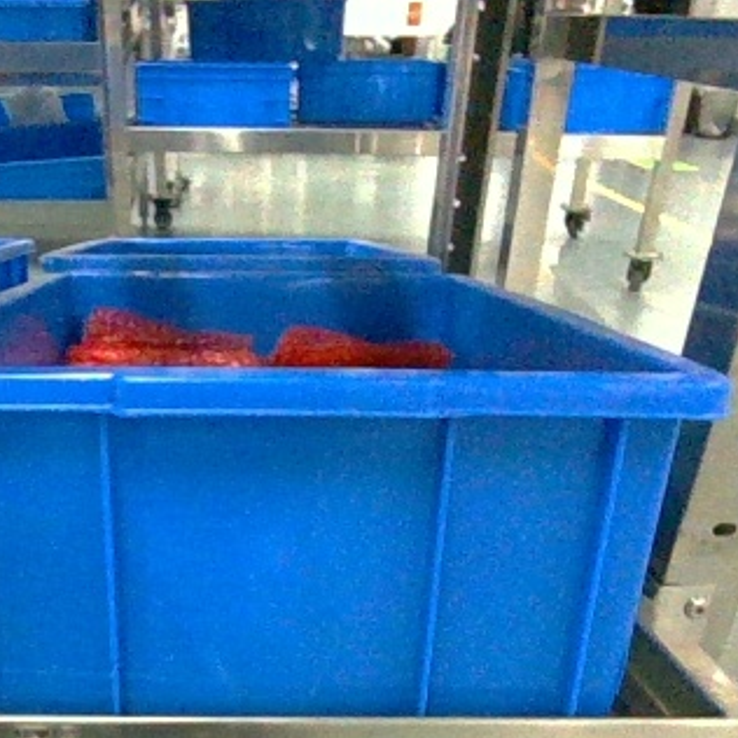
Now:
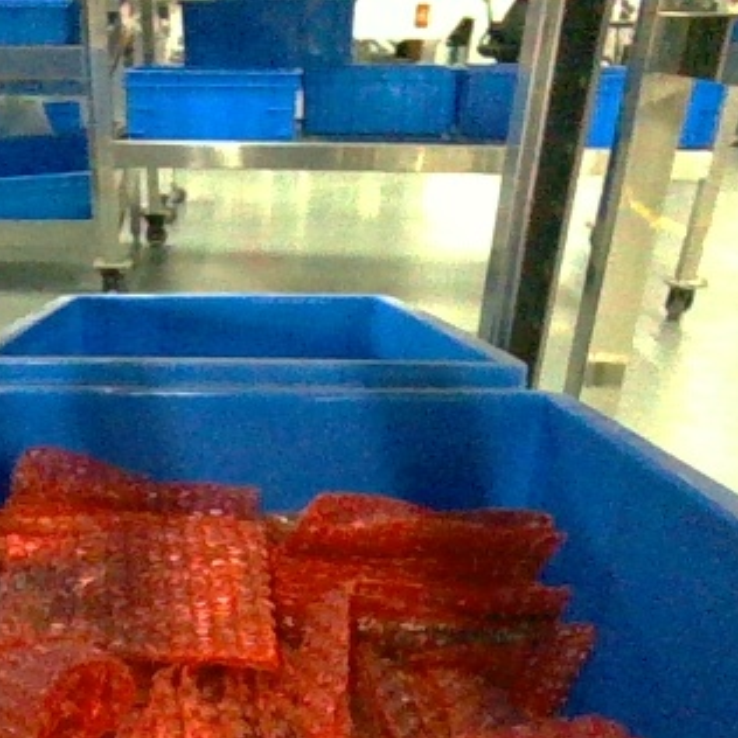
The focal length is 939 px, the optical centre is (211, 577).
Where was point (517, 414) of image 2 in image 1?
[430, 290]
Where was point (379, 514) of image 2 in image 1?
[329, 341]
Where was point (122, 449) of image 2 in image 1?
[157, 315]
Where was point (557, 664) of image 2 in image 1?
hidden
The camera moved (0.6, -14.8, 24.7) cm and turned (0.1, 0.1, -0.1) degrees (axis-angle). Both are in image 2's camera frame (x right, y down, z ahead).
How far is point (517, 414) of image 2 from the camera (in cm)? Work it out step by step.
Match in image 1: (430, 290)
Lens distortion: small
Without the rotation = (430, 290) rotated by (-0.1, -0.1, 0.1) degrees = (429, 292)
Parallax in y = 292 - 414 = -122 px
Pixels from centre = 292 - 577 = -285 px
Depth = (focal length * move down - pixels from centre * move ahead) / parallax = (939 * (-14.8) - (-285) * 24.7) / (-122) = (-13897.2 - (-7039.5)) / (-122) = -6857.7 / (-122) = 56.2 cm
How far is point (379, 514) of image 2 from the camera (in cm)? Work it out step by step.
Match in image 1: (329, 341)
Lens distortion: small
Without the rotation = (329, 341) rotated by (-0.1, -0.1, 0.1) degrees = (328, 343)
Parallax in y = 343 - 514 = -171 px
Pixels from centre = 343 - 577 = -234 px
Depth = (focal length * move down - pixels from centre * move ahead) / parallax = (939 * (-14.8) - (-234) * 24.7) / (-171) = (-13897.2 - (-5779.8)) / (-171) = -8117.4 / (-171) = 47.5 cm
